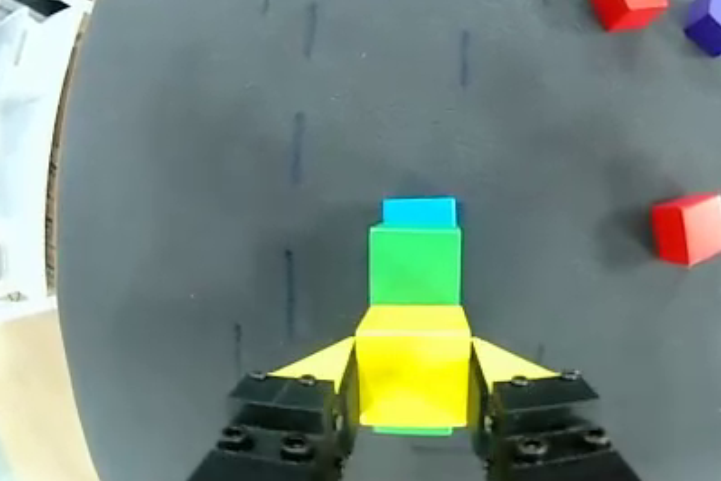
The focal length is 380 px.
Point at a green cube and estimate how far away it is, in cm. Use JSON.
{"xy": [414, 263], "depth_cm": 12.4}
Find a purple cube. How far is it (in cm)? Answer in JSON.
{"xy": [714, 24], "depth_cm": 15.2}
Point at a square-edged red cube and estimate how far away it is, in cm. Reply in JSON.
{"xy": [691, 232], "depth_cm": 14.7}
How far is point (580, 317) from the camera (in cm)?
17.7
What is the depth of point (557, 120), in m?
0.18
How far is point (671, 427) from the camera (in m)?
0.17
